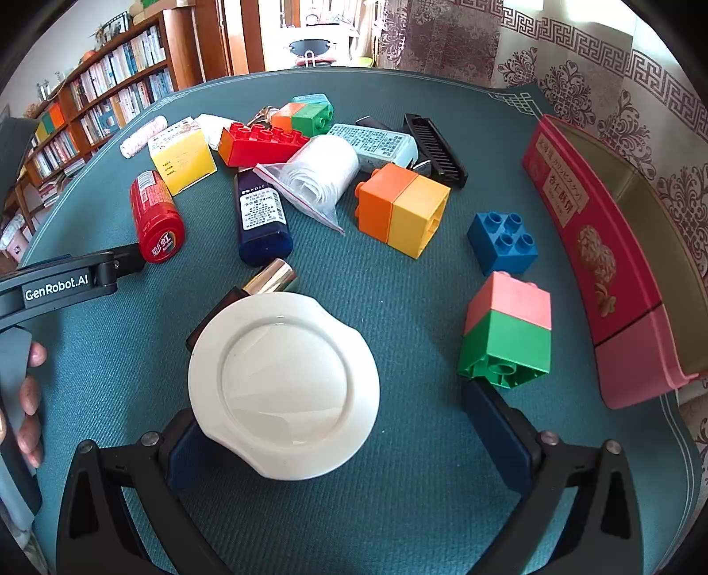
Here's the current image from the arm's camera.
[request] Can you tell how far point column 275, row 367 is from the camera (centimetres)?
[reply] It's 8.2cm away.
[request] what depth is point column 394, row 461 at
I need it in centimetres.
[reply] Estimated at 9.5cm.
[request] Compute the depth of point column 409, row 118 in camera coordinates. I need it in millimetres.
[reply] It's 198mm away.
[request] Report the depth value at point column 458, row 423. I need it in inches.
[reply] Roughly 4.0in.
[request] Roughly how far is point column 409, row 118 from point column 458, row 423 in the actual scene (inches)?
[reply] That's roughly 9.3in.
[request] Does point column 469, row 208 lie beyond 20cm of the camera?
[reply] No.
